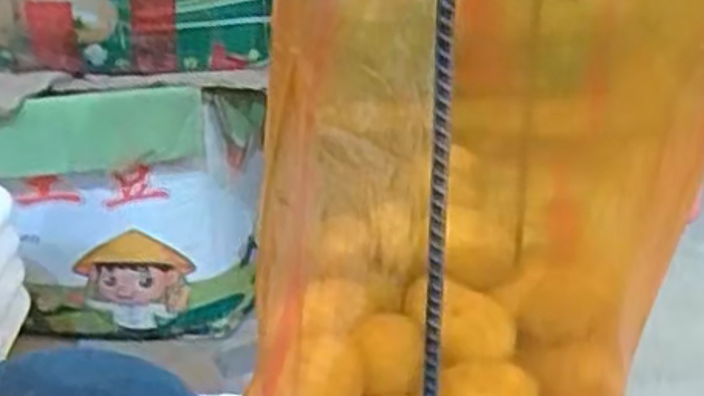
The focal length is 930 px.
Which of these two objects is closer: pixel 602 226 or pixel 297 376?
pixel 297 376

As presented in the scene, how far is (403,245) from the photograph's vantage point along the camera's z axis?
70.6 cm

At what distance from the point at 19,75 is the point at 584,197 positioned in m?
0.587

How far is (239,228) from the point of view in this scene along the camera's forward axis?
1.072 metres

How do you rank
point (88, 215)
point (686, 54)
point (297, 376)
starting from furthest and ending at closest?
point (88, 215)
point (686, 54)
point (297, 376)

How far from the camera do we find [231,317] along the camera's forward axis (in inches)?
45.04

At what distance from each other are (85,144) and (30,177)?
59 millimetres

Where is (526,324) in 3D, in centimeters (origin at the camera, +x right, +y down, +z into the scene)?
(13.4, 9.7, 70.4)

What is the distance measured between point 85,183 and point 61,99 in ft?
0.304

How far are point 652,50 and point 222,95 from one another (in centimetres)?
43.8

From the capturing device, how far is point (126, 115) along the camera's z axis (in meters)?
0.956

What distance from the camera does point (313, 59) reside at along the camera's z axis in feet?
1.722

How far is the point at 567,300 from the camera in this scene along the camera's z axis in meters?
0.682

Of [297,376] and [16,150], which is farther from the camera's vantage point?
[16,150]

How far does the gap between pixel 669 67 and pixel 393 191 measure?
54.2 cm

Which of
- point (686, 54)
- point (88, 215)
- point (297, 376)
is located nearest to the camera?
point (297, 376)

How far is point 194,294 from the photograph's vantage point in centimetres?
108.9

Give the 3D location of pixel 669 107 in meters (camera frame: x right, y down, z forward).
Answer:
(0.333, -0.094, 0.934)

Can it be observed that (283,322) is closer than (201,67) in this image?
Yes

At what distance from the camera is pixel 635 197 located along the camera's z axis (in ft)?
3.281

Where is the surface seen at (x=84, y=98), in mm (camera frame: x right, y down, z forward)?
(-252, -98, 944)

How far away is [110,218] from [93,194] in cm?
3.7

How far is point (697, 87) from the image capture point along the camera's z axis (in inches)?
35.80
